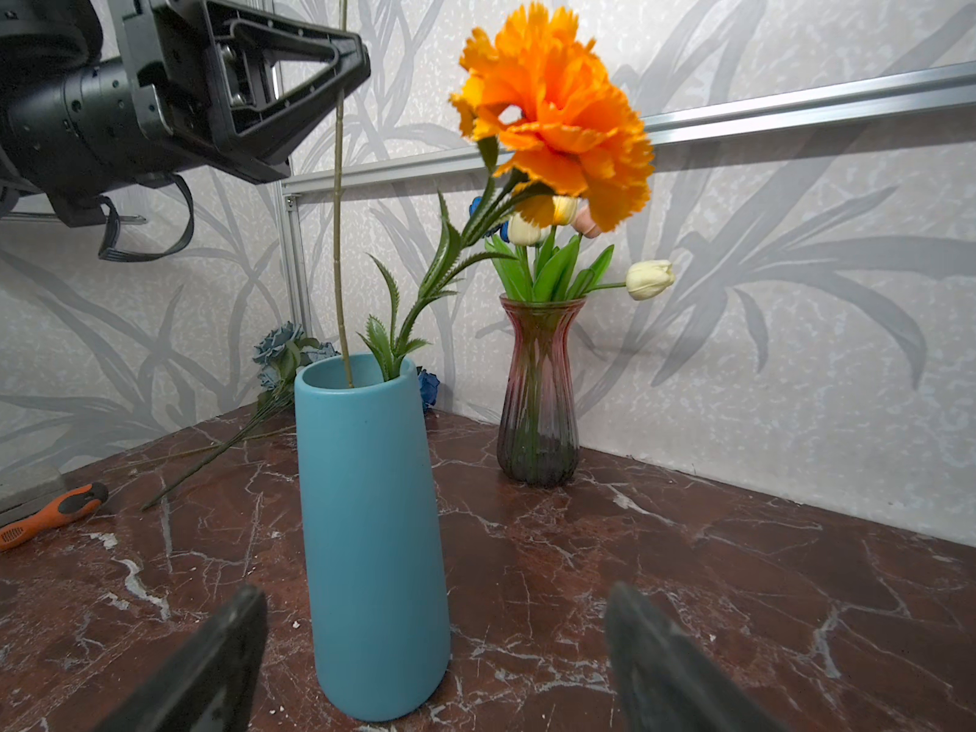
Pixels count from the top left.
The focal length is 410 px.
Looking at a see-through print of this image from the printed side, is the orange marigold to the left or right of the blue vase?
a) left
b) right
b)
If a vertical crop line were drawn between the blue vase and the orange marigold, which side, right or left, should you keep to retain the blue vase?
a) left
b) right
a)
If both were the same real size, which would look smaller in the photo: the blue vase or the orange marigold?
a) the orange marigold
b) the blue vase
b)
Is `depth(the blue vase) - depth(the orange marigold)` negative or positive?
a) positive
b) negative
a)
